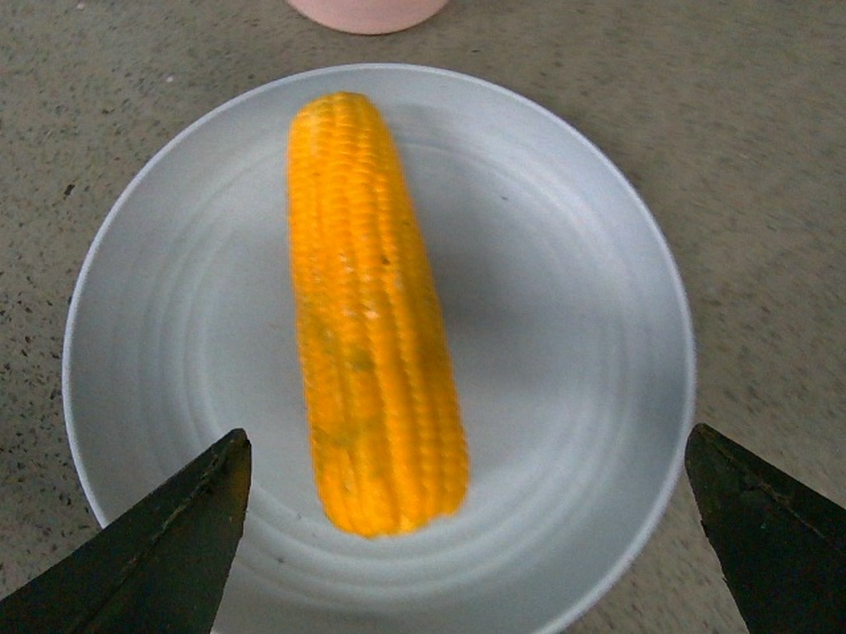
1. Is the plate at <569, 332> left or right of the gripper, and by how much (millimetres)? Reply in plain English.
The side-to-side move that centers the gripper on the plate at <569, 332> is 49 millimetres right.
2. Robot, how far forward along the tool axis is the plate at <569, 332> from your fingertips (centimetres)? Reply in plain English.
Moving straight along its axis, the tool tip reaches the level of the plate at <569, 332> after 10.3 centimetres.
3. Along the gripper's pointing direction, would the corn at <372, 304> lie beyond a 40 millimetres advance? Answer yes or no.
Yes.
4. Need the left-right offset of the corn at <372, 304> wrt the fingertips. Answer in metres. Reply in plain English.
Laterally, the corn at <372, 304> lies away from the gripper tips by 0.024 metres left.
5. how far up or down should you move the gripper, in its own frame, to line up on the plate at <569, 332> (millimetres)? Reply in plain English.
In the gripper's frame, the vertical correction needed to align with the plate at <569, 332> is 38 millimetres down.
